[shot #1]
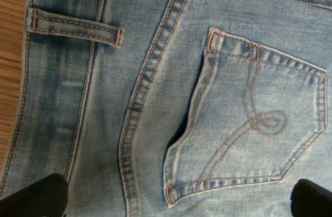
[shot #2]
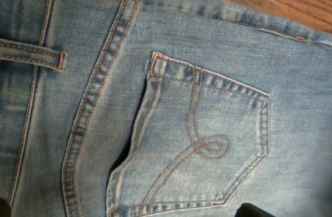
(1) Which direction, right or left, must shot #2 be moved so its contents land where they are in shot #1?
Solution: Right
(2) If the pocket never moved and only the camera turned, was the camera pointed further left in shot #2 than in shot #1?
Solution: No
